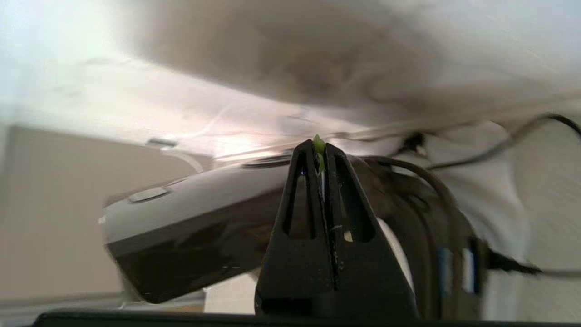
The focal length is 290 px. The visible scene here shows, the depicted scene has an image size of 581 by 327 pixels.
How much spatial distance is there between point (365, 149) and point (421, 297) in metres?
0.32

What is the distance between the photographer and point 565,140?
35.7 cm

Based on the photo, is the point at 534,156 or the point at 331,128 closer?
the point at 534,156

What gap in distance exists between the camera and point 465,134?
0.42 meters

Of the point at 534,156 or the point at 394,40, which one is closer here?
the point at 394,40

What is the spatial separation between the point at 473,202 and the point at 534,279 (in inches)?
4.48

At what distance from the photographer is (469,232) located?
33.1 cm

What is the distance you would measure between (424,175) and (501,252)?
0.498 feet

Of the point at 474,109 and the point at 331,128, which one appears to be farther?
the point at 331,128

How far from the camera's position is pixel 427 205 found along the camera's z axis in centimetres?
32.8

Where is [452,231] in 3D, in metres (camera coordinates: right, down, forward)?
(0.172, 0.073, 0.312)

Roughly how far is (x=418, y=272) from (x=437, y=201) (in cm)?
8.0

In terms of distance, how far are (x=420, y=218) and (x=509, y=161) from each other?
0.557ft

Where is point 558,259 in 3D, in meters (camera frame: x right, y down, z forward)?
(0.321, 0.116, 0.349)

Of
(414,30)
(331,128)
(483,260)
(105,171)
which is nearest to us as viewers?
(414,30)

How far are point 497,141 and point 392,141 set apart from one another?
0.538 feet

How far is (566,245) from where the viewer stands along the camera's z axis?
0.35 m

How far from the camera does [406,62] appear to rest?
0.976 ft

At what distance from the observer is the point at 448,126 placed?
439mm

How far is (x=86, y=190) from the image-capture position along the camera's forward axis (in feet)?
3.28

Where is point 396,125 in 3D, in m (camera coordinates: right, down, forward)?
(0.178, -0.064, 0.500)

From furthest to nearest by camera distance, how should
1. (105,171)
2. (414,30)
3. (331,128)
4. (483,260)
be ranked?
(105,171)
(331,128)
(483,260)
(414,30)

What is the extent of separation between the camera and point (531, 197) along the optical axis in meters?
0.37
